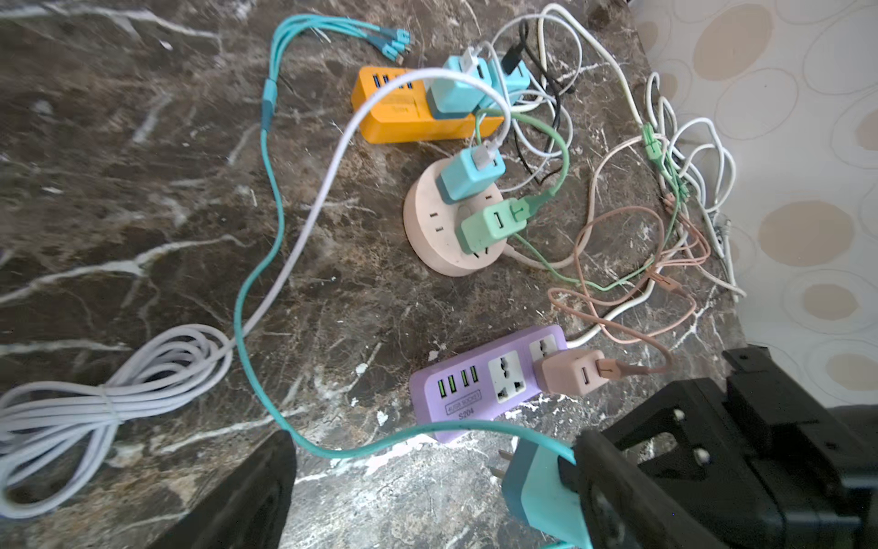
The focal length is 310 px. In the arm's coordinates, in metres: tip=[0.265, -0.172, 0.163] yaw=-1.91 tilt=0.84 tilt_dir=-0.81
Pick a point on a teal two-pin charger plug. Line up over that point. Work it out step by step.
Teal two-pin charger plug: at (536, 494)
Where the gripper would land: (338, 399)
Offset right in the picture ≈ 0.086 m
Offset up in the picture ≈ -0.040 m
Picture right, in the arm's axes = (cos(yaw), sin(yaw)) = (cos(-1.91), sin(-1.91)) = (-0.333, -0.943)
Picture up, in the arm's axes = (-sin(yaw), cos(yaw)) = (0.943, -0.333)
Move = offset right · picture right + offset up · picture up = 0.086 · (-0.333, -0.943) + (-0.040) · (0.943, -0.333) = (-0.066, -0.068) m
New position = tip + move = (0.265, -0.172) + (-0.066, -0.068) = (0.199, -0.240) m
Length of the move = √((-0.066)² + (-0.068)²) = 0.095 m
Lined up before moving (within 0.02 m)? 0.095 ≥ 0.02, so no
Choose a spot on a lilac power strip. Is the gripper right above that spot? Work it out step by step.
Lilac power strip: at (423, 404)
Where the gripper would land: (338, 399)
Offset right in the picture ≈ 0.059 m
Offset up in the picture ≈ -0.005 m
Picture right, in the arm's axes = (cos(yaw), sin(yaw)) = (cos(-1.91), sin(-1.91)) = (-0.333, -0.943)
Picture up, in the arm's axes = (-sin(yaw), cos(yaw)) = (0.943, -0.333)
Move = offset right · picture right + offset up · picture up = 0.059 · (-0.333, -0.943) + (-0.005) · (0.943, -0.333) = (-0.024, -0.054) m
New position = tip + move = (0.265, -0.172) + (-0.024, -0.054) = (0.241, -0.226) m
Length of the move = √((-0.024)² + (-0.054)²) = 0.059 m
Lined up (within 0.02 m)? 0.059 ≥ 0.02, so no
